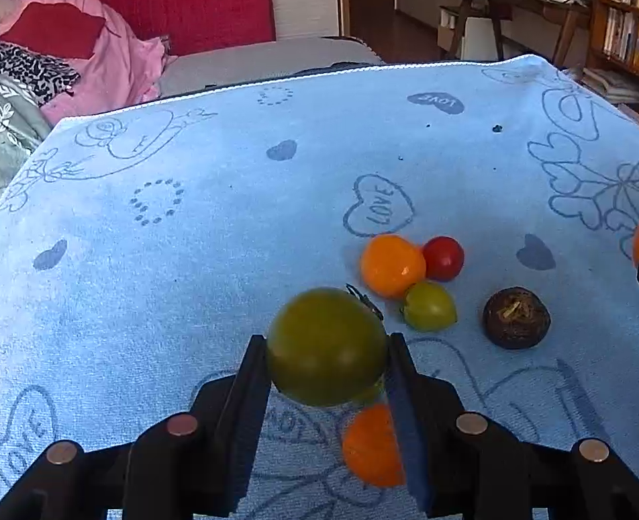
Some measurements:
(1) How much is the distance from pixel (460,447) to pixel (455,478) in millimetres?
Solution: ~7 mm
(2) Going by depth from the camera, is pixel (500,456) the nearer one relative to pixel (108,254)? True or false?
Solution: True
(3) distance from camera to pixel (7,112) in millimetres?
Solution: ~758 mm
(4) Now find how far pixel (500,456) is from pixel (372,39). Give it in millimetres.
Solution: ~4123 mm
